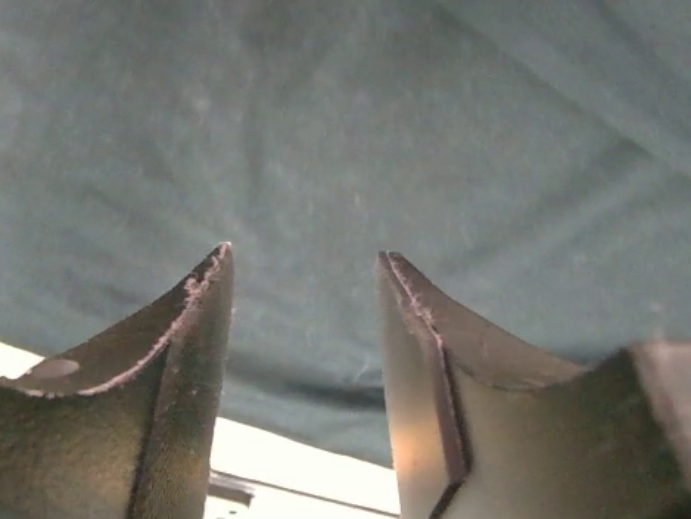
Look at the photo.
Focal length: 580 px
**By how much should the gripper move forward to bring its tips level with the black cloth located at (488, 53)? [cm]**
5.9 cm

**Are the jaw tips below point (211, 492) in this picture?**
no

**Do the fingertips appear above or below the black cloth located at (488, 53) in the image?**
below

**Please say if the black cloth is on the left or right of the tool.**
right

